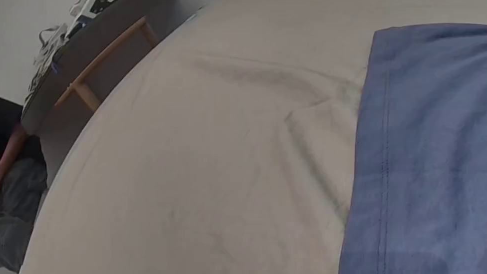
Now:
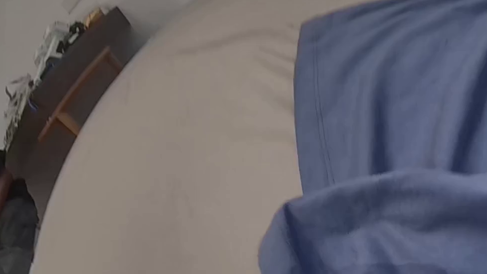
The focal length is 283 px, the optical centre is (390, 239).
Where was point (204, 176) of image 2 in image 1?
out of view
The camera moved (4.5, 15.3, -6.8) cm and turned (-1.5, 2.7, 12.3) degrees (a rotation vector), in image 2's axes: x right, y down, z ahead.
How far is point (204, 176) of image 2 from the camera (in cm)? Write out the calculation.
In image 1: out of view, so can't triangulate
Depth ≈ 18.1 cm
